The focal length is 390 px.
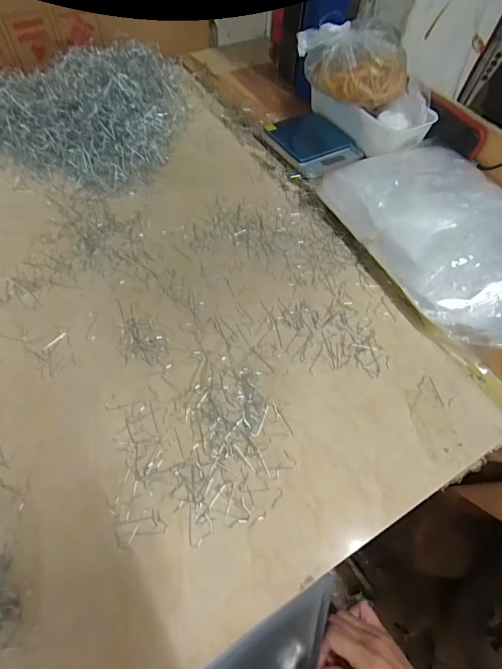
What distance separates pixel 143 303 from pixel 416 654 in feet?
3.031

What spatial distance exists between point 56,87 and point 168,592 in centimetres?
60.5

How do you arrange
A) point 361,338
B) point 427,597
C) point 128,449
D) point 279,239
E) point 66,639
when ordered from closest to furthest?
point 66,639 < point 128,449 < point 361,338 < point 279,239 < point 427,597

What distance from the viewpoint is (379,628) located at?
0.380 m

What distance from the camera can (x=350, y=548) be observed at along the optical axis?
0.304m

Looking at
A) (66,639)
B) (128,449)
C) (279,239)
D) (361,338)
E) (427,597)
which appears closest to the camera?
(66,639)

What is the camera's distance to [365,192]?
47.1 cm

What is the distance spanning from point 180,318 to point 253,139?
34.2cm

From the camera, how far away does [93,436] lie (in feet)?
1.114

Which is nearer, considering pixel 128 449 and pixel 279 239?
pixel 128 449

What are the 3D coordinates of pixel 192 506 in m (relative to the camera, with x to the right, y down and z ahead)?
(-0.047, 0.139, 0.312)

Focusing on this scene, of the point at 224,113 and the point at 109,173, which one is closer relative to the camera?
the point at 109,173

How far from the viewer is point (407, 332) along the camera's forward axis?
41.5 centimetres

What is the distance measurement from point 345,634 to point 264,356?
0.266 meters

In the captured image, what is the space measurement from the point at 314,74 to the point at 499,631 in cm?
83.7

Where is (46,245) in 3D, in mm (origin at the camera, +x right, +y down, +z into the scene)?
(-241, -105, 456)

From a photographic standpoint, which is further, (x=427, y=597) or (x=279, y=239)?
(x=427, y=597)

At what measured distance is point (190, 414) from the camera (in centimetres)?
35.2

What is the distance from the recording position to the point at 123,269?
441mm

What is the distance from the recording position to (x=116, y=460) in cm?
32.9

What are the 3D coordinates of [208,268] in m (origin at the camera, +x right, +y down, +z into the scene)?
(-0.049, -0.077, 0.450)

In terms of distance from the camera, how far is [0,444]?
0.331 meters

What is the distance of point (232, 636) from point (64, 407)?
0.750 feet
